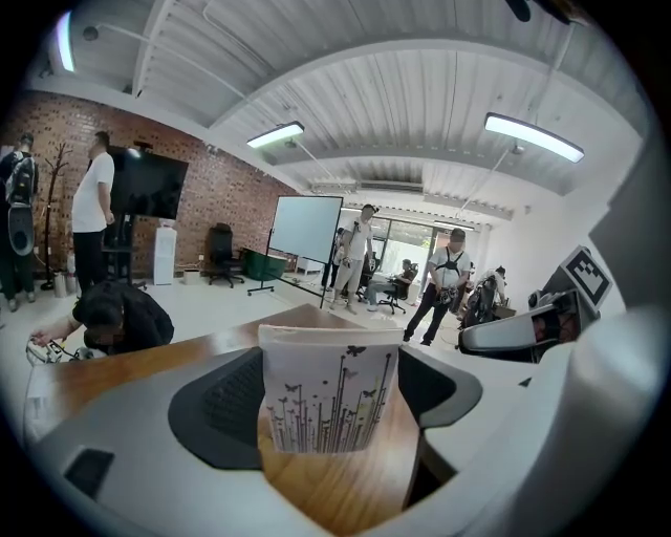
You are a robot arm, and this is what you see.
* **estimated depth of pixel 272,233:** 254.1 cm
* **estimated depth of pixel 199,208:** 227.5 cm
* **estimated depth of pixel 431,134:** 169.3 cm
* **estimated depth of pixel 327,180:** 445.7 cm
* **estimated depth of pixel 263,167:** 323.2 cm
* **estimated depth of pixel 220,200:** 259.8 cm
